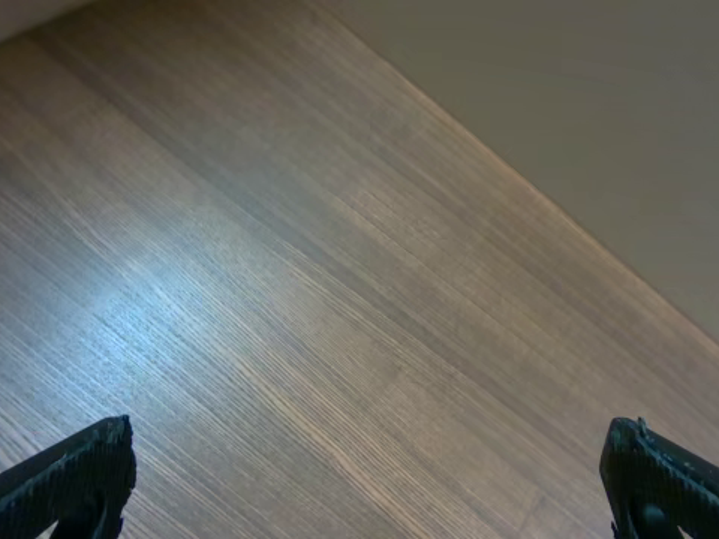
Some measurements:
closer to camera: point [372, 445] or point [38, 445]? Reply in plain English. The closer one is point [38, 445].
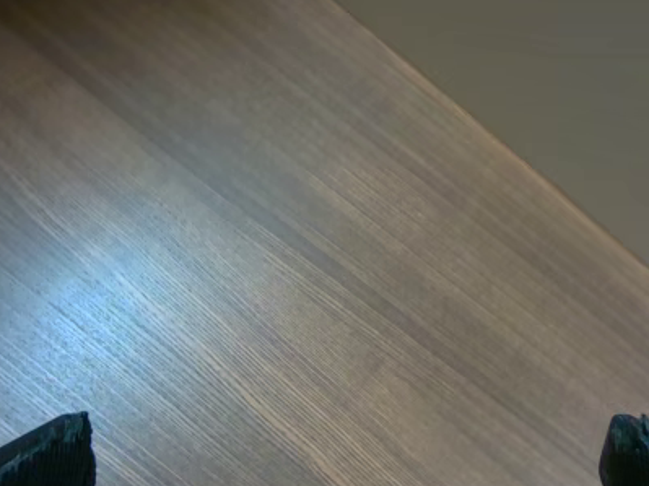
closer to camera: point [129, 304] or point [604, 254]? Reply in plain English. The closer one is point [129, 304].
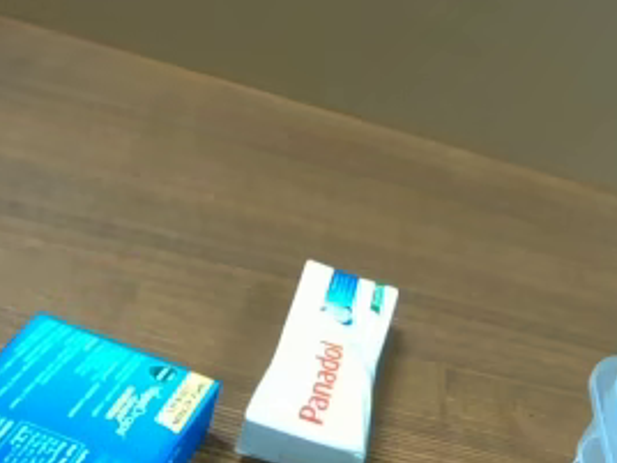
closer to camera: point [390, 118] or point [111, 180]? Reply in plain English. The closer one is point [111, 180].
